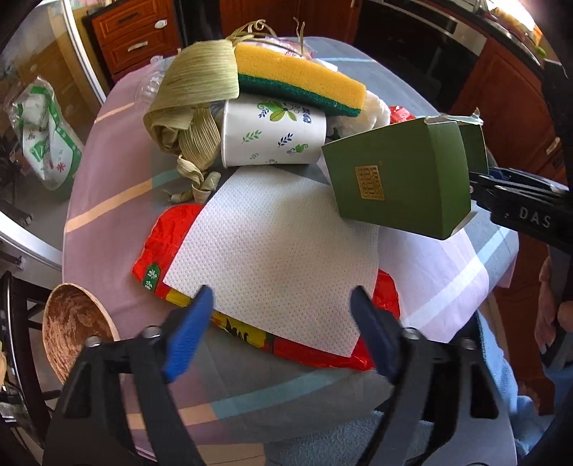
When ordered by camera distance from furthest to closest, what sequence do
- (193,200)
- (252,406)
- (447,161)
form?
(193,200) > (252,406) > (447,161)

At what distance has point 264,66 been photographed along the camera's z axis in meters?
0.117

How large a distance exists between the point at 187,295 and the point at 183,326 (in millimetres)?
50

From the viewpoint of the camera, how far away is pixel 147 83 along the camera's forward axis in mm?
175

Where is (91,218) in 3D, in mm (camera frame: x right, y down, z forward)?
(-196, -15, 166)

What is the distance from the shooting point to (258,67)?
0.116 meters

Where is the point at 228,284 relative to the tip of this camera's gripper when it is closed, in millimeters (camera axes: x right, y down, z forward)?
(-32, -3, 0)

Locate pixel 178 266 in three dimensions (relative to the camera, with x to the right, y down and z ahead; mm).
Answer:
(-66, 22, 131)

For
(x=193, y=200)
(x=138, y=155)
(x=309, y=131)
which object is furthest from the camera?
(x=138, y=155)

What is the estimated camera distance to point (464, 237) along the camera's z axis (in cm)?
17.2

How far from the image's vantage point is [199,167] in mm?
149

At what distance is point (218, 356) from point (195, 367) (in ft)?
0.064

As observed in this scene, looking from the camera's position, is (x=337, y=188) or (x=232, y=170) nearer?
(x=337, y=188)

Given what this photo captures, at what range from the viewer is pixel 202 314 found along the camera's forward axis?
9.4 cm

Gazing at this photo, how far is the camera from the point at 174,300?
0.416ft

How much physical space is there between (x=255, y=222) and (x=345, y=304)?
0.082 m

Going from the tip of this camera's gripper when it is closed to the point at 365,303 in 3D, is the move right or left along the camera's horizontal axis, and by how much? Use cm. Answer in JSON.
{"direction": "right", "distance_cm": 3.9}

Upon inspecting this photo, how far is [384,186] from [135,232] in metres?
0.193

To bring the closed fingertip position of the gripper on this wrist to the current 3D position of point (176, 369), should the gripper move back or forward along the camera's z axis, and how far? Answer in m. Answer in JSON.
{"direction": "back", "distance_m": 0.068}

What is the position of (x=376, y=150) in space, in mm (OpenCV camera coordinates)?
(51, -44, 103)

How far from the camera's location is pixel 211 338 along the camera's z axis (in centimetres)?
13.2

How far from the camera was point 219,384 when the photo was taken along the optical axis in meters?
0.119

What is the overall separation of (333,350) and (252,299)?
5.9cm

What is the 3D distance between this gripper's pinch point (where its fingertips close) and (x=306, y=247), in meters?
0.036

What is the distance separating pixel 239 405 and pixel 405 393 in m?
0.117

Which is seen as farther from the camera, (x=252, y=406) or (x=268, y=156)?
(x=268, y=156)
